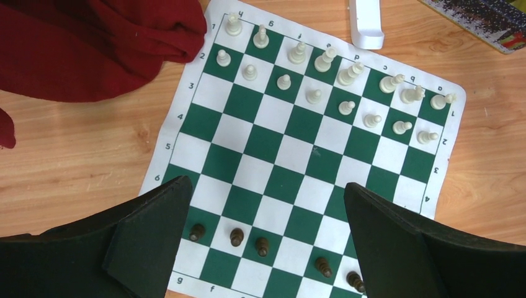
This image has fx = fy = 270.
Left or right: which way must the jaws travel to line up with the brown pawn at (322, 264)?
right
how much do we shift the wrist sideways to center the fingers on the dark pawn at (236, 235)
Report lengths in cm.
left 3.3
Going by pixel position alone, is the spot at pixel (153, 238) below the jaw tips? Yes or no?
Yes
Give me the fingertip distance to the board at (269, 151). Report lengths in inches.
6.3
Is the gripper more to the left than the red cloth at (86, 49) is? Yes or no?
No
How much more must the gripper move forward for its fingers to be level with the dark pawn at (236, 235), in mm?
34
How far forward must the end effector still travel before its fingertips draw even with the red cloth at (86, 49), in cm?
16.3
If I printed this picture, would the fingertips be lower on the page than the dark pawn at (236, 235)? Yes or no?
No
